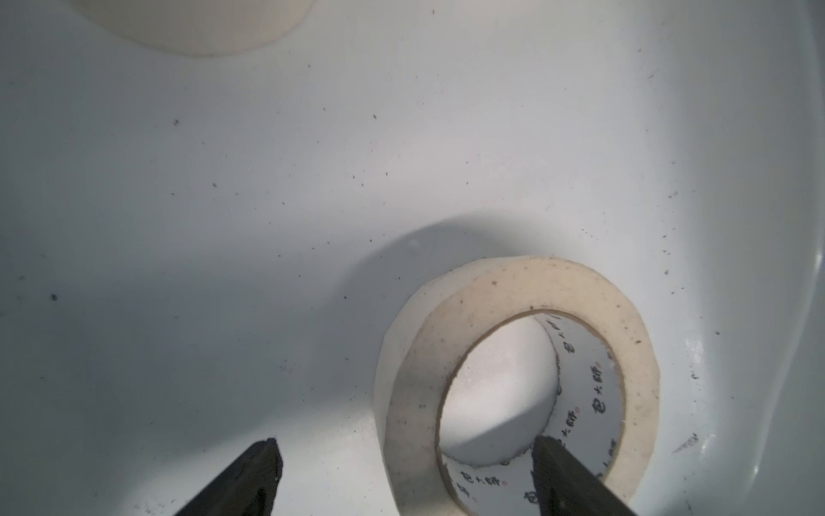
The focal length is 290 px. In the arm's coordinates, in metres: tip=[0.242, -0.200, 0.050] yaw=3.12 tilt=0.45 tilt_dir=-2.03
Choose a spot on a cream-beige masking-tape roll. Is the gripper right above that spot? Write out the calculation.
Cream-beige masking-tape roll: pixel (594, 379)
Where the gripper would land: (409, 432)
Offset right in the picture ≈ 0.084 m
Offset up in the picture ≈ 0.003 m
Picture right, in the arm's axes = (cos(yaw), sin(yaw)) = (cos(3.12), sin(3.12)) = (-1.000, 0.022)
Picture up, in the arm's axes = (-sin(yaw), cos(yaw)) = (-0.022, -1.000)
Move = offset right * picture right + offset up * picture up = 0.084 * (-1.000, 0.022) + 0.003 * (-0.022, -1.000) = (-0.084, -0.001) m
Goal = tip + move = (0.242, -0.200) + (-0.084, -0.001) = (0.158, -0.201) m
Distance to move = sqrt((-0.084)^2 + (-0.001)^2) = 0.084 m
Lined up (within 0.02 m)? 0.084 >= 0.02, so no
